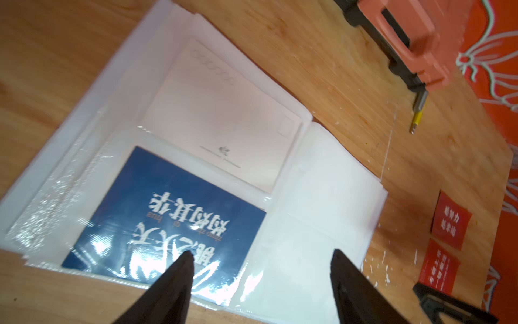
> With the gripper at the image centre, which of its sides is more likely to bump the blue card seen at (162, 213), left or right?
left
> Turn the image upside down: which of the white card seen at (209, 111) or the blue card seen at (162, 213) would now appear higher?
the blue card
